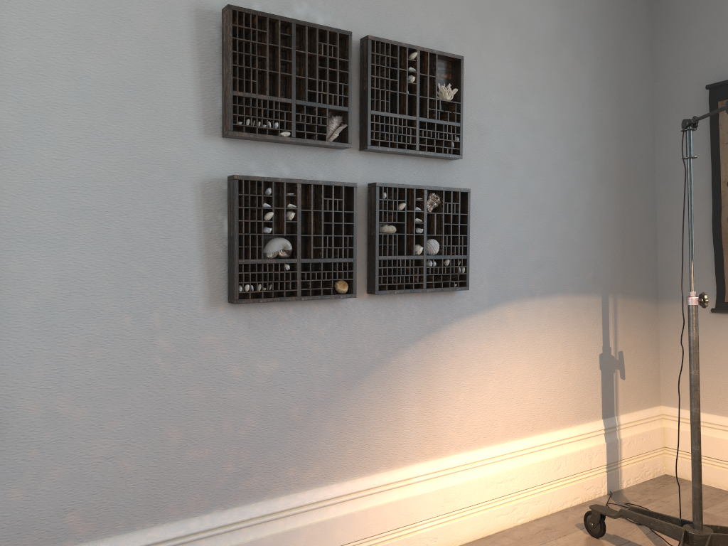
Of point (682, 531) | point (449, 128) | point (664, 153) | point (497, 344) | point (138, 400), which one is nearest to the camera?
point (138, 400)

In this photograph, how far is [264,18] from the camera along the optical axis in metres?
2.09

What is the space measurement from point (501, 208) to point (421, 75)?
70cm

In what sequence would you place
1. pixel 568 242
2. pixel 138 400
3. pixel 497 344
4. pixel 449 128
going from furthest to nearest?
1. pixel 568 242
2. pixel 497 344
3. pixel 449 128
4. pixel 138 400

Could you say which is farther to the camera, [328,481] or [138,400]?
[328,481]

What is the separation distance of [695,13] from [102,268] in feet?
10.2

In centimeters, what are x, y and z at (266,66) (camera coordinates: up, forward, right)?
(67, 209, -32)

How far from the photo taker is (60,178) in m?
1.80

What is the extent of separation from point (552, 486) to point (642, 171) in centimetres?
170

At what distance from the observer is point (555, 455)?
2.90m

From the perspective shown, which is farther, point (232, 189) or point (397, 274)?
point (397, 274)

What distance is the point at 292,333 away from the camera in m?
2.20

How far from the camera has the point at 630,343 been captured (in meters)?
3.28

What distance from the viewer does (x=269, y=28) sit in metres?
2.14

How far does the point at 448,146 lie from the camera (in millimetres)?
2551

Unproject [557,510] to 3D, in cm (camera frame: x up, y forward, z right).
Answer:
(-111, 289, 89)

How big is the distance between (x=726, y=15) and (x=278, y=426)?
290 centimetres

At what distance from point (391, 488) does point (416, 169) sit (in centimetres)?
124

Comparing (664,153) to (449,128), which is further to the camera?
(664,153)

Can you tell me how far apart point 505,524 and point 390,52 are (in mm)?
2008

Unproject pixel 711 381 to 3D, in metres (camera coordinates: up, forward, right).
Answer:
(-0.57, 3.19, 1.76)

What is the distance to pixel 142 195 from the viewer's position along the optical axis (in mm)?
1925

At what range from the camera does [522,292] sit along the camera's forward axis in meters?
2.84
